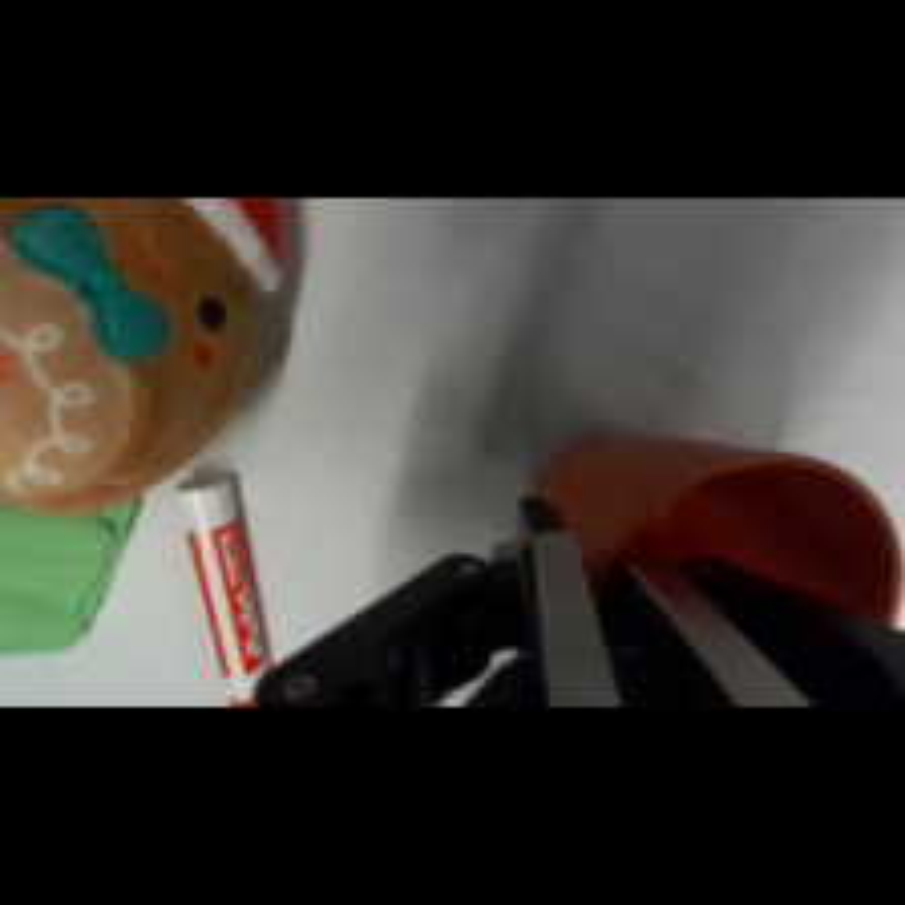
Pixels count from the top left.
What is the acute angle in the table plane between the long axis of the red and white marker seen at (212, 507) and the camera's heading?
8°
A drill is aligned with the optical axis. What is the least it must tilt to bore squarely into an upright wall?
75°
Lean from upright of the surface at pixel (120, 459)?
33°
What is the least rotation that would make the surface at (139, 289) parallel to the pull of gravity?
46°
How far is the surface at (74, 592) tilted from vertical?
50°
